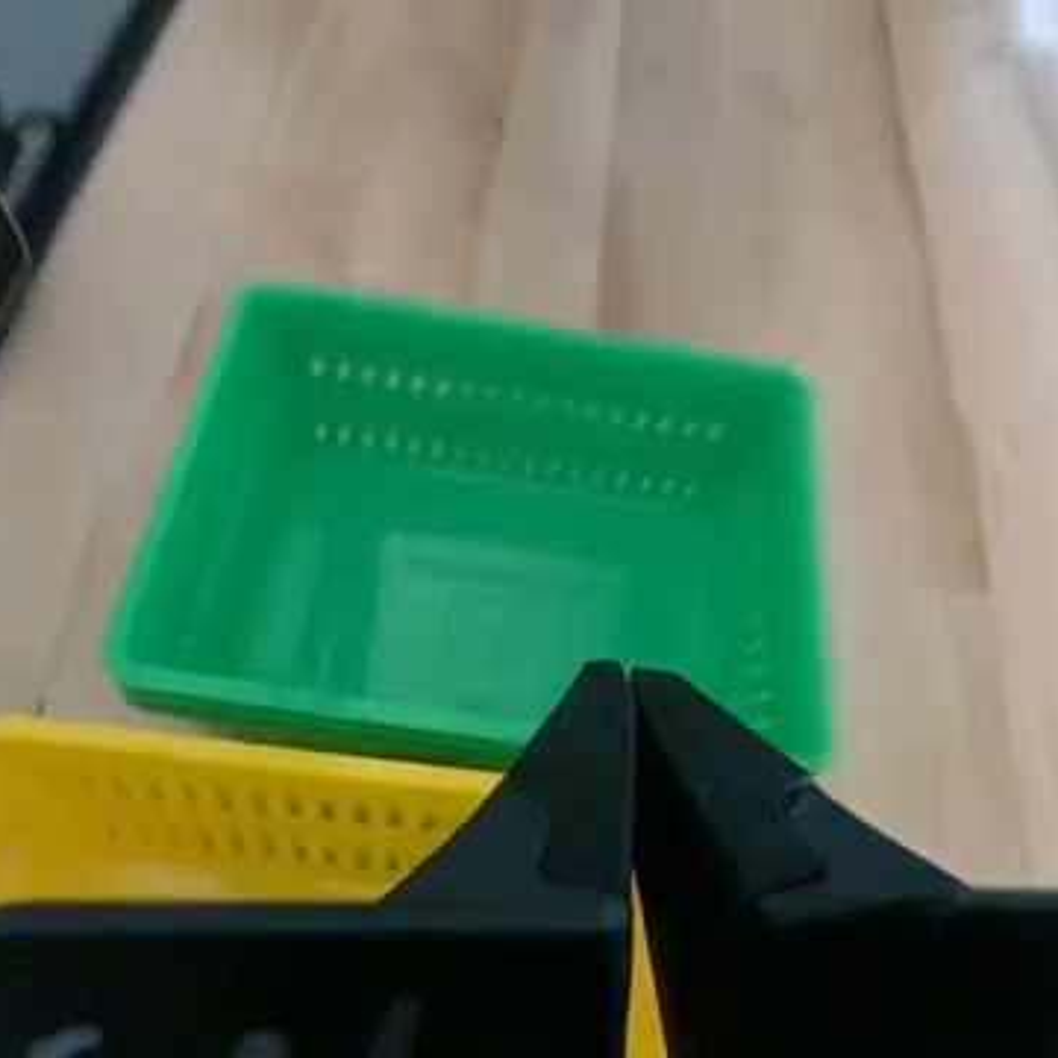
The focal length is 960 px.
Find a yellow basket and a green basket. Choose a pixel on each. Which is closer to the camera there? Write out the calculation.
Yellow basket: at (83, 812), depth ≈ 20.4 cm
Green basket: at (480, 501), depth ≈ 30.3 cm
Comparison: 20.4 < 30.3
Answer: yellow basket
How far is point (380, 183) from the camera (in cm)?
37.4
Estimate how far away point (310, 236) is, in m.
0.353
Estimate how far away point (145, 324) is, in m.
0.321
